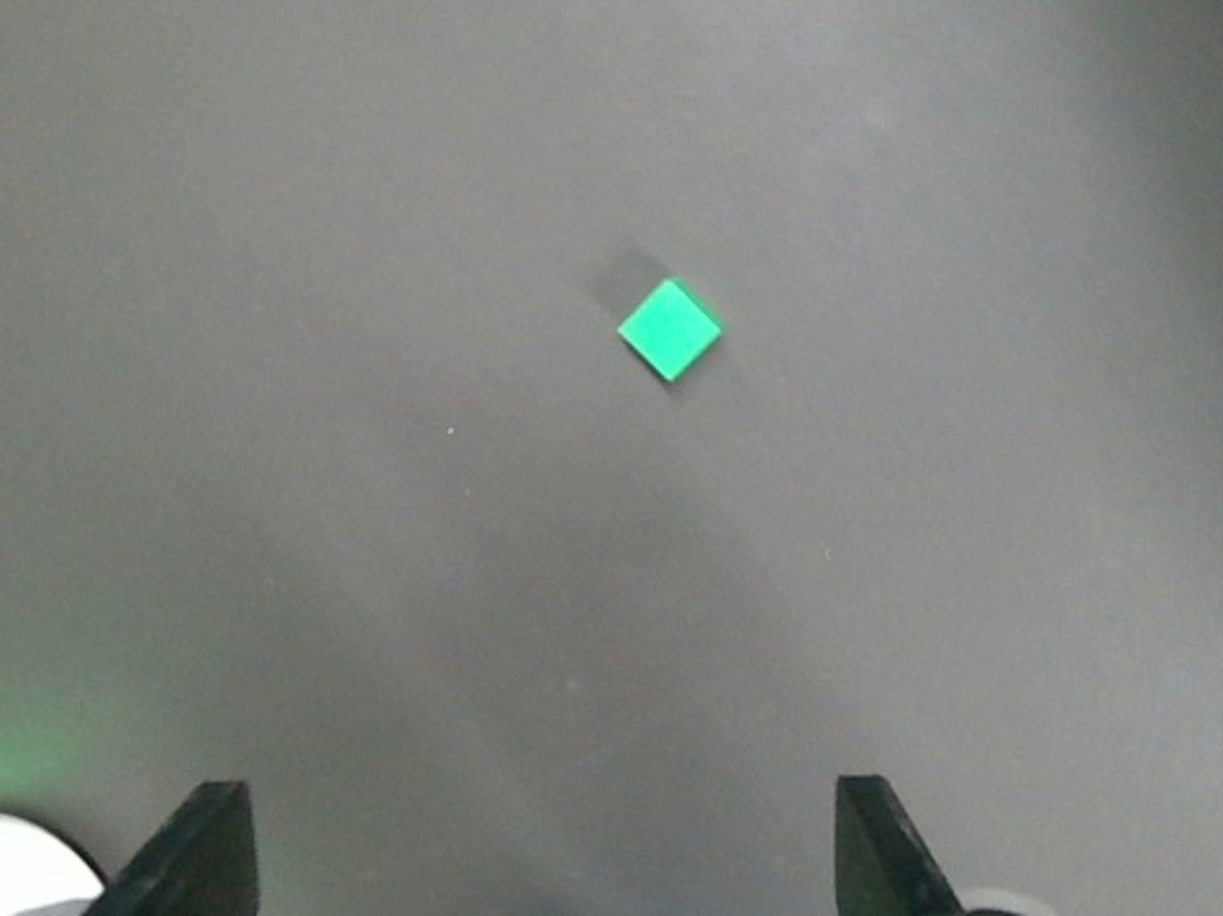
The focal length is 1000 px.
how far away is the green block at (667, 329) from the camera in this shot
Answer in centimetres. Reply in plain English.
The green block at (667, 329) sits 50.3 cm from the camera.
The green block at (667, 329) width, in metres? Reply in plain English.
The physical width of the green block at (667, 329) comes out to 0.040 m.
